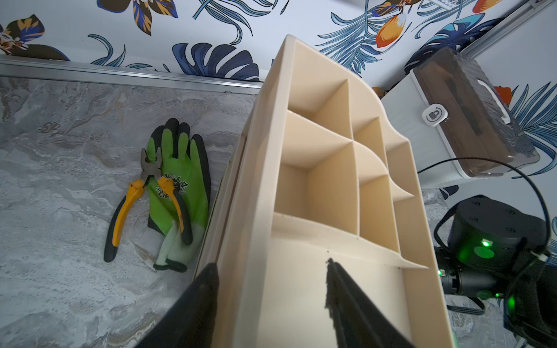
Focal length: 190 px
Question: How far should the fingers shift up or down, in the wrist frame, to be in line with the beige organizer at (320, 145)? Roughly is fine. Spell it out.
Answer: four centimetres up

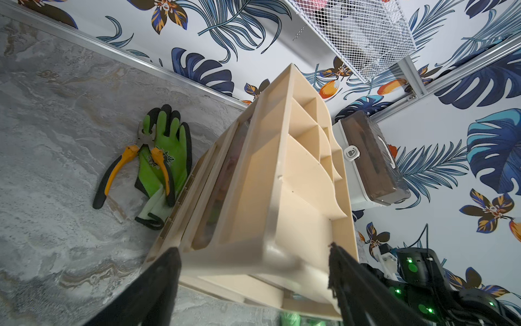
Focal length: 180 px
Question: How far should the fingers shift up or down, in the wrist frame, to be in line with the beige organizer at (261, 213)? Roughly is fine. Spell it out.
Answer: one centimetre up

